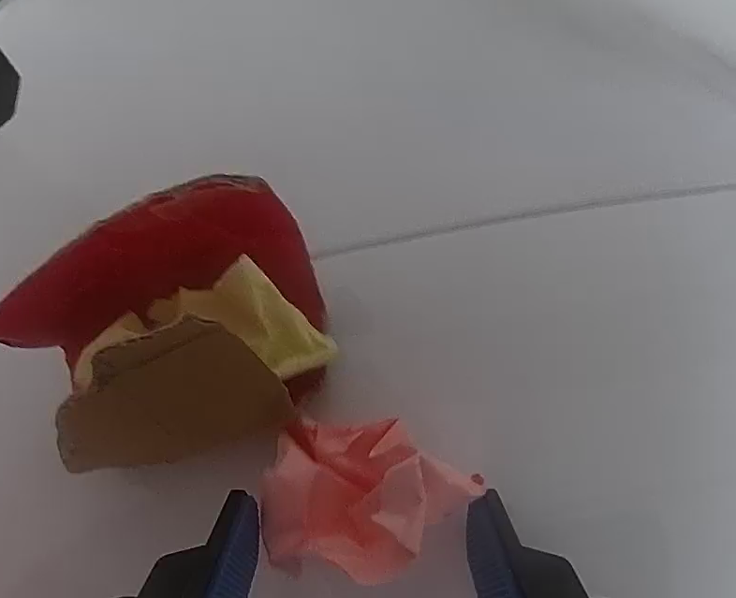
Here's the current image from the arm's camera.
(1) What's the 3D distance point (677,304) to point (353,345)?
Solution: approximately 0.090 m
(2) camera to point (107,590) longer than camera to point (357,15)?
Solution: nope
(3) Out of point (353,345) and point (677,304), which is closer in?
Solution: point (677,304)
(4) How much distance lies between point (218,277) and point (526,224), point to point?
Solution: approximately 0.088 m
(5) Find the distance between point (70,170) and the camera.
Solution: approximately 0.261 m
